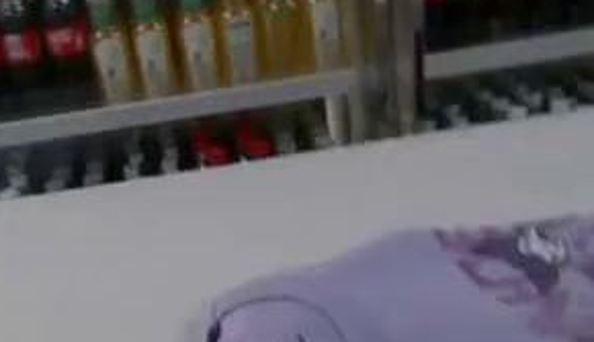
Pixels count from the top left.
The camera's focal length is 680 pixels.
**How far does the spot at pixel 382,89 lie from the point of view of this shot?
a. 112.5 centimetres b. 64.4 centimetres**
a

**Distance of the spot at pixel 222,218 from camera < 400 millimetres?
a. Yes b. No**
b

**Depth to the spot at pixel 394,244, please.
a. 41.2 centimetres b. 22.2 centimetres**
a

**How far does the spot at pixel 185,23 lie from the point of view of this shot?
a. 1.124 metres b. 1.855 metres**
a

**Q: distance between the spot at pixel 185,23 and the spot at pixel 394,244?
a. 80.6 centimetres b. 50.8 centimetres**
a

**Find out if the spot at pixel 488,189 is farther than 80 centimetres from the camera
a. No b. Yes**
a

